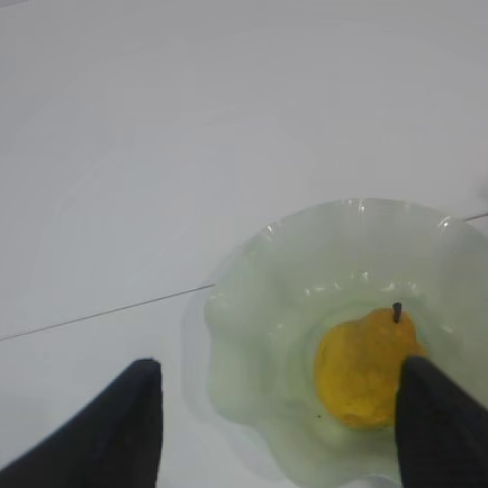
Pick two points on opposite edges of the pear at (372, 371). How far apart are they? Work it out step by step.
Real size ≈ 7.1 cm
Edges: (317, 394), (424, 351)
Apparent size = √((424 - 317)² + (394 - 351)²) = 115 px
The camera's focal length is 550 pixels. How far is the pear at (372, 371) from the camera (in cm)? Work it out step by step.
Depth = focal length × real size / apparent size = 550 × 7.1 / 115 = 34.0 cm
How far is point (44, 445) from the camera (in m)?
0.08
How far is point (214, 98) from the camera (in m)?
0.63
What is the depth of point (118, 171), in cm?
57.4
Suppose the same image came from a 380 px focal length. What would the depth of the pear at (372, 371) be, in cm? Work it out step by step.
Depth = focal length × real size / apparent size = 380 × 7.1 / 115 = 23.5 cm
